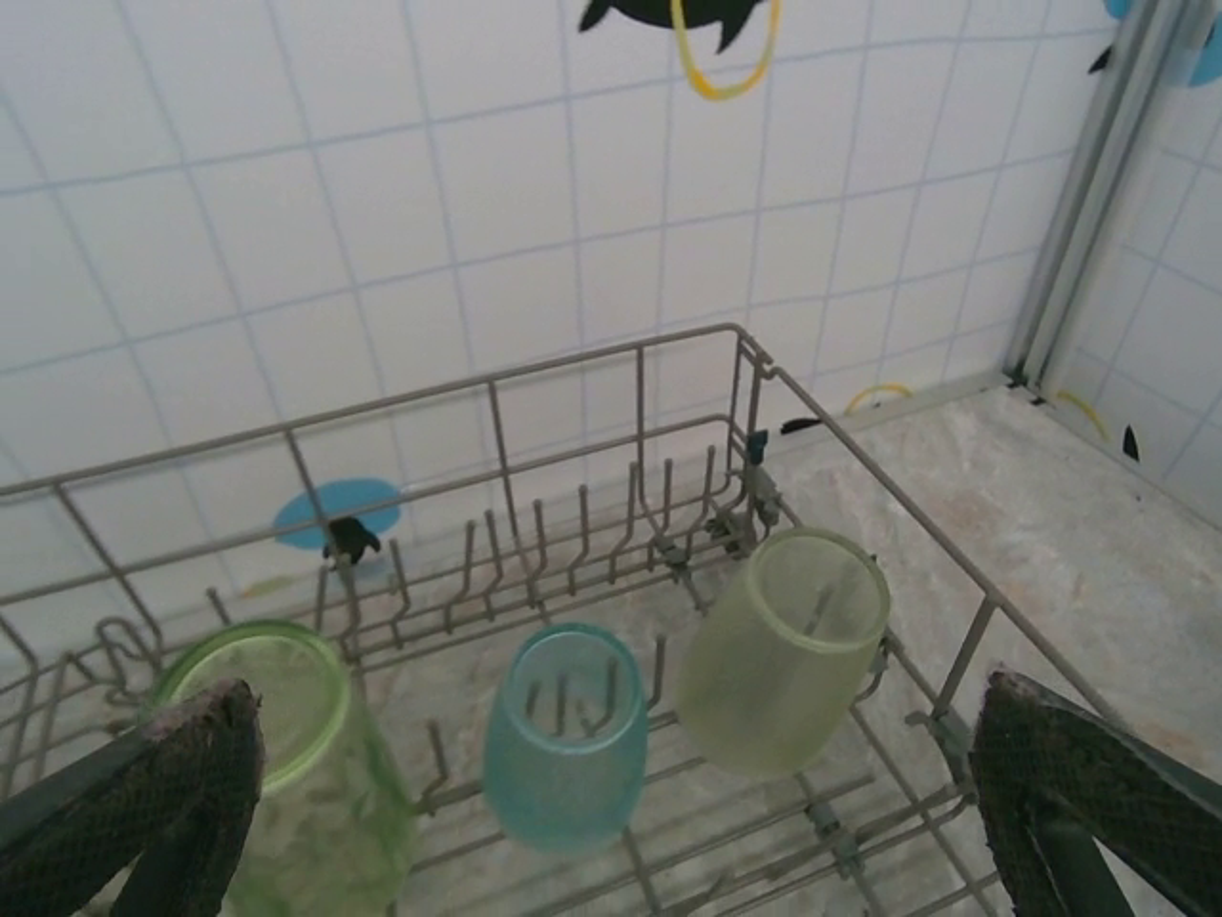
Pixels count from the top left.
Which sits closer to the camera, the pale yellow-green tumbler at [783, 650] or the translucent green tumbler at [287, 736], in this frame? Reply in plain English.
Answer: I'd say the translucent green tumbler.
Could you tell me whether the pale yellow-green tumbler at [783, 650] would fit into a gap 5 inches wide? Reply YES or NO.
Answer: YES
I want to know how far the translucent green tumbler at [287, 736] is from the pale yellow-green tumbler at [783, 650]. (in inches) Reply in plain English.
Answer: Roughly 7.1 inches in a straight line.
For this image, determine the depth of the teal tumbler at [564, 736]. (in inches) Reply in plain English.
Answer: That's 10.9 inches.
